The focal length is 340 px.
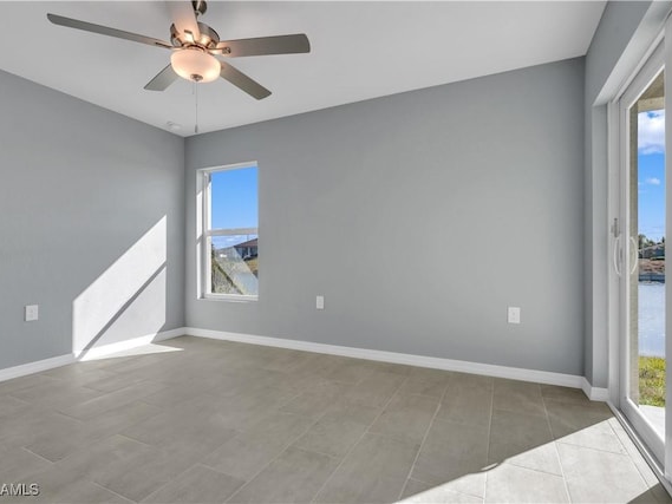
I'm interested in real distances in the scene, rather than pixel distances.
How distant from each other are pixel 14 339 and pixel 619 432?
424 cm

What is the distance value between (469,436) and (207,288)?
3.42m

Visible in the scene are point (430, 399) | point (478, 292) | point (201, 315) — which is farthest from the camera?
point (201, 315)

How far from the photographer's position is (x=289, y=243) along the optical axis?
3646mm

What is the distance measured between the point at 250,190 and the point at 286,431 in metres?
2.80

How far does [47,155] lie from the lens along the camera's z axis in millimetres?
3004

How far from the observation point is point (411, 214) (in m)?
3.07

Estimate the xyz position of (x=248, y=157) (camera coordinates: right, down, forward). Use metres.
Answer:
(-0.99, -1.07, 3.91)

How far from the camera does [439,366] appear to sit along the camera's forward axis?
2.93m

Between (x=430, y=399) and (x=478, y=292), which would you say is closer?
(x=430, y=399)

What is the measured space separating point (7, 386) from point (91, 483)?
1.78 meters

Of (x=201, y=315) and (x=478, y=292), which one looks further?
(x=201, y=315)

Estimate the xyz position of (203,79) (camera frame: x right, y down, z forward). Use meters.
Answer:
(-0.79, -1.03, 2.05)

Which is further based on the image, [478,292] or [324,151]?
[324,151]

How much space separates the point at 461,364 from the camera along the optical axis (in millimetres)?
2857

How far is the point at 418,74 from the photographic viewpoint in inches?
110

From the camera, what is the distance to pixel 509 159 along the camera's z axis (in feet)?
8.95

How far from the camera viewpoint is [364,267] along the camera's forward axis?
3274 millimetres

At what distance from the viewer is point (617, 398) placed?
217 centimetres

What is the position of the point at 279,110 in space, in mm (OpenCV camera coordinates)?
(-576, -1442, 3505)

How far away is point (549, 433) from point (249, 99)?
3.41 m

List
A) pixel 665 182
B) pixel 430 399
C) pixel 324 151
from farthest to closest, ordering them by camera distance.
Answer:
pixel 324 151 > pixel 430 399 > pixel 665 182

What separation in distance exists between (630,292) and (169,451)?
106 inches
